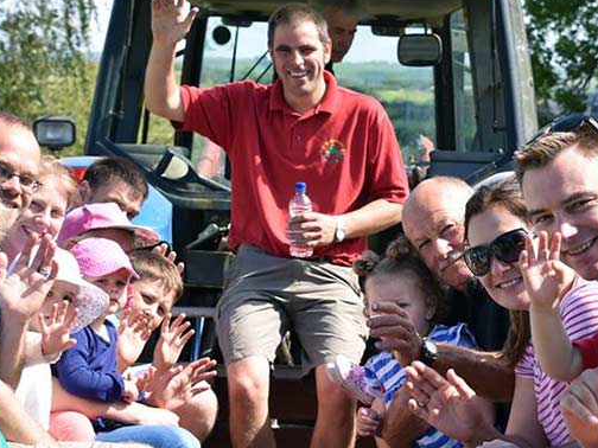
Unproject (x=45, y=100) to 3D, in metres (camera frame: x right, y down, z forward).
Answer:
(-3.42, -1.68, 23.32)

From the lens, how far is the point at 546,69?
17.4 meters

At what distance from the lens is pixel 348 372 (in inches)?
202

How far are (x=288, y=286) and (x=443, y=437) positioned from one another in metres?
1.19

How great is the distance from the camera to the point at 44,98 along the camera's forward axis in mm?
23223

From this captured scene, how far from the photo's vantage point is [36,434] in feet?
13.6

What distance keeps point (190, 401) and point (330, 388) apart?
52 centimetres

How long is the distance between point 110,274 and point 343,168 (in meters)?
1.21

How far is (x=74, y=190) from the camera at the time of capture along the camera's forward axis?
5603 mm

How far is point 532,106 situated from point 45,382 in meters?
3.04

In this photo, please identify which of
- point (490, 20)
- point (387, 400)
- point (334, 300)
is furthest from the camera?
point (490, 20)

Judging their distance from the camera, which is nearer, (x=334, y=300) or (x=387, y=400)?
(x=387, y=400)

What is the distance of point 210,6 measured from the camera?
7.13m

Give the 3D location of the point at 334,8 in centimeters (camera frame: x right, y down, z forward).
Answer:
(14, -85, 680)

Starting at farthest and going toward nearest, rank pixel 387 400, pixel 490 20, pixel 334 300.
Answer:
pixel 490 20 → pixel 334 300 → pixel 387 400

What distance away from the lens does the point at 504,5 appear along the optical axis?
22.0 feet

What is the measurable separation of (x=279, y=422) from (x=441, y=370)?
1520 millimetres

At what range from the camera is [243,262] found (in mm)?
5835

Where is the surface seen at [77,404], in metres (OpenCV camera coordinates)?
(-0.60, 0.49, 4.70)

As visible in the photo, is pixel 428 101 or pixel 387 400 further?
pixel 428 101

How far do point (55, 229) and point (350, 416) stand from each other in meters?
1.11

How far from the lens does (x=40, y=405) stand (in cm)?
442

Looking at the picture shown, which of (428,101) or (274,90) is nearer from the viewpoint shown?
(274,90)
